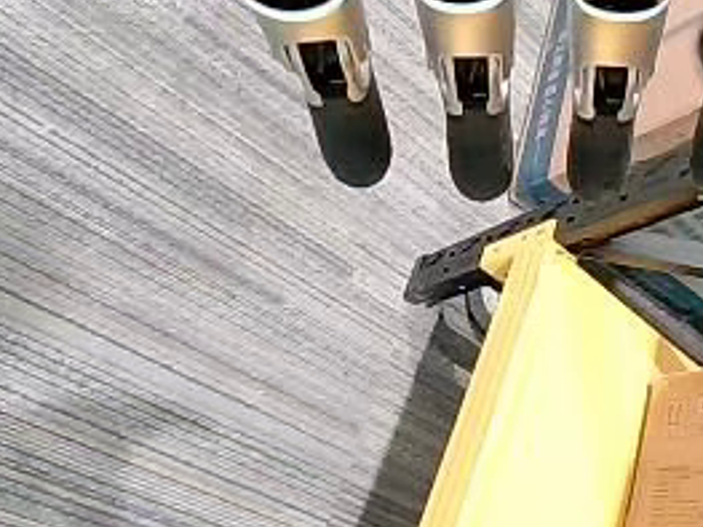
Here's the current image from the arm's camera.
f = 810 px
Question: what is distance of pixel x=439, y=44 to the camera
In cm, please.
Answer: 14.8

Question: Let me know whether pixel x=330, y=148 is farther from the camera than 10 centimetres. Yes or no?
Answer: yes

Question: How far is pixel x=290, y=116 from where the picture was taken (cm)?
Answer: 76.4

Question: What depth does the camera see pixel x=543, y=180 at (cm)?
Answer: 85.4

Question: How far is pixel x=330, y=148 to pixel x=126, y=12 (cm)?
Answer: 59.6

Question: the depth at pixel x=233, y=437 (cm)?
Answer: 66.7

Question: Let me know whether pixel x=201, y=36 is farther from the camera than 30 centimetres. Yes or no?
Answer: yes

